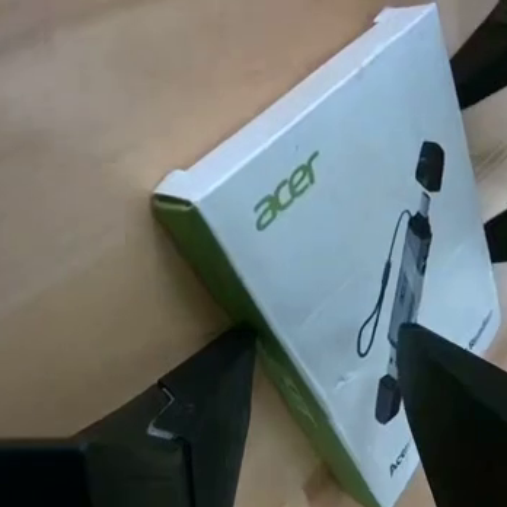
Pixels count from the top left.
distance from fingertips to the white box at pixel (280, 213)	3.6 cm
